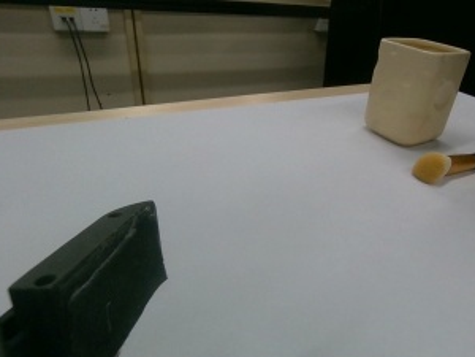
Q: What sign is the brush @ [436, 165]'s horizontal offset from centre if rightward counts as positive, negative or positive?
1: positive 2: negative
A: 1
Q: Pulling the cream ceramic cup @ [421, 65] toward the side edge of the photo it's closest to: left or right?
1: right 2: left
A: 1
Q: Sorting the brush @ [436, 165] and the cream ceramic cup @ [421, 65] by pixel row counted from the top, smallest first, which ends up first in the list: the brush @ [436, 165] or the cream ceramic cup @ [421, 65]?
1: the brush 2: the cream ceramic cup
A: 2
